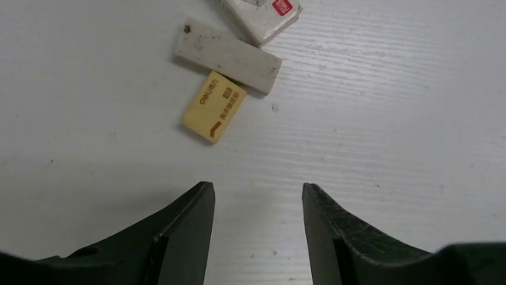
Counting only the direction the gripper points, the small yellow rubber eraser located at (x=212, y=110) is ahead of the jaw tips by 44 mm.
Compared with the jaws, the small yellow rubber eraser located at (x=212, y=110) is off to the left.
